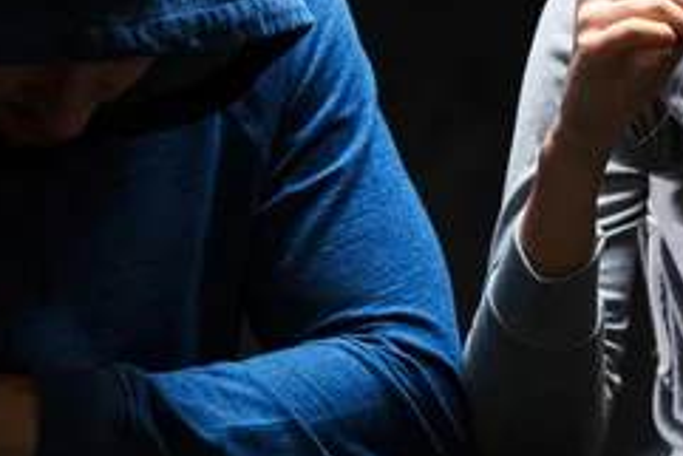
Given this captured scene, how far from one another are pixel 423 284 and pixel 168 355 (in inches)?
11.0

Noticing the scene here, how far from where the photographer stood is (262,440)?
2.84m

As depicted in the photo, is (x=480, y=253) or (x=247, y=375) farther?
(x=480, y=253)

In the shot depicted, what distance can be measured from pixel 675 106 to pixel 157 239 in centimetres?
65

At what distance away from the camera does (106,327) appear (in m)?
2.92

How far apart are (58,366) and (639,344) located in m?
2.84

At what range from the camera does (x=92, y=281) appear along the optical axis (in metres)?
2.91

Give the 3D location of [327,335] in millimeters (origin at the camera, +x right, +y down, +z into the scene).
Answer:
(-15, 112, 2983)

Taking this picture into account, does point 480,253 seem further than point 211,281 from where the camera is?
Yes

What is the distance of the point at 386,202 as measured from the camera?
305cm

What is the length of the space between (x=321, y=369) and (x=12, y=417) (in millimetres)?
329

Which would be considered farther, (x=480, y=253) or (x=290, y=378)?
(x=480, y=253)

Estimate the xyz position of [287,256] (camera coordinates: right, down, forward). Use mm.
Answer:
(-57, 30, 3009)

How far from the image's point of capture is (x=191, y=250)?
2.98 m

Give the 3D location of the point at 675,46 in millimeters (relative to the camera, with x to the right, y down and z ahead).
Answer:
(345, -187, 2936)

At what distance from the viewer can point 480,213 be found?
554cm

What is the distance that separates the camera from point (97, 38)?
2.58 metres

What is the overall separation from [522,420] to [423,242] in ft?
0.72

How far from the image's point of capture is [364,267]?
3.00 meters

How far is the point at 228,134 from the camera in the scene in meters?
3.01

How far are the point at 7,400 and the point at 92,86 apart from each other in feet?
1.04
